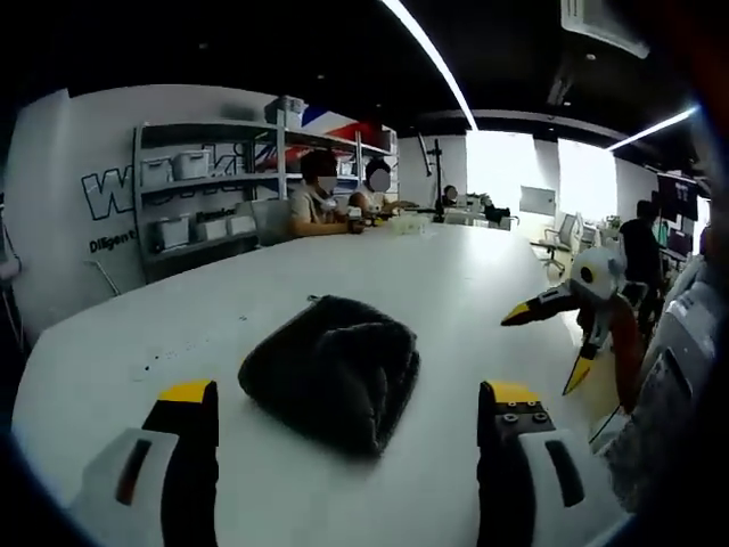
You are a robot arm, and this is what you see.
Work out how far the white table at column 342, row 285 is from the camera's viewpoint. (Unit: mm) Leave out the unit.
607
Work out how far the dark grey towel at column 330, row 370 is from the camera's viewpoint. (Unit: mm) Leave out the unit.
192
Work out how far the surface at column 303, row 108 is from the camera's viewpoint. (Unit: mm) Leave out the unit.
2471
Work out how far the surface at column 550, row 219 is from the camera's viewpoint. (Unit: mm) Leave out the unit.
4130
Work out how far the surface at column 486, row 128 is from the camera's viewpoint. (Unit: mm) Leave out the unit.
4430
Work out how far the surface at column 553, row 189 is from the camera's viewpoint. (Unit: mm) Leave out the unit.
3939
